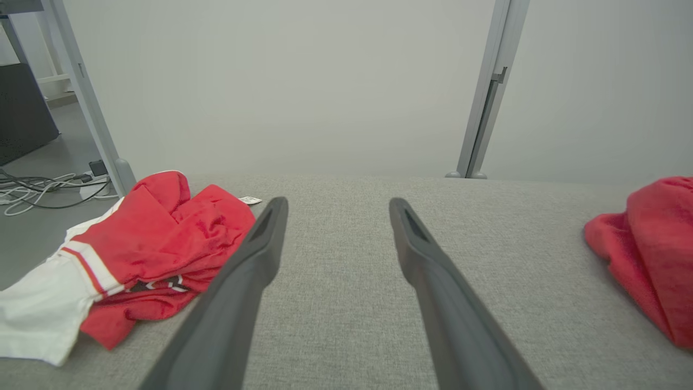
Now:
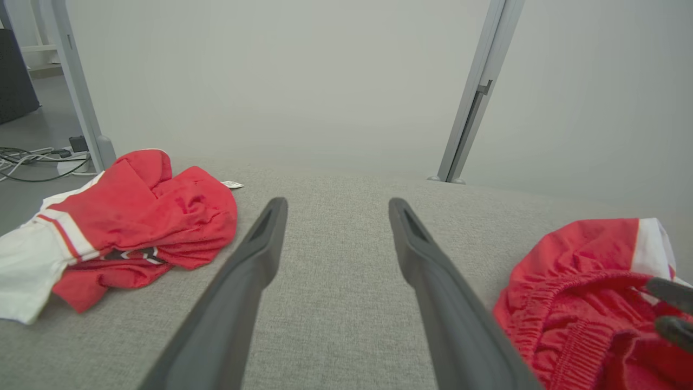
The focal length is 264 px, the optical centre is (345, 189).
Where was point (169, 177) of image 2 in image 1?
[187, 199]
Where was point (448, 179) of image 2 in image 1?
[468, 174]
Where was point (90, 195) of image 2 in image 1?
[111, 224]
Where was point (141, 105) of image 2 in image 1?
[155, 126]
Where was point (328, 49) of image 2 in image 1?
[334, 52]
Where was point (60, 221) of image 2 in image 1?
[84, 255]
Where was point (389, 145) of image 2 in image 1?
[404, 144]
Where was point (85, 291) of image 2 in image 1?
[113, 327]
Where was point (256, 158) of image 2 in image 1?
[271, 169]
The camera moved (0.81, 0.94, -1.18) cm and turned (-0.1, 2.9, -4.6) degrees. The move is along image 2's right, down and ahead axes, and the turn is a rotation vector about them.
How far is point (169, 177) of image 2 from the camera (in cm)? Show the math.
In image 1: (187, 199)
Lens distortion: small
With the camera's turn undone = (187, 199) rotated by (0.1, -2.9, 4.6) degrees = (168, 185)
Shift in y = 185 - 177 = 8 px, too small to triangulate
Depth ≈ 31.3 cm
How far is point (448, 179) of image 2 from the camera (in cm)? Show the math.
In image 1: (468, 174)
Lens distortion: small
With the camera's turn undone = (468, 174) rotated by (0.1, -2.9, 4.6) degrees = (453, 183)
Shift in x = 453 - 448 = 5 px, too small to triangulate
Depth ≈ 74.6 cm
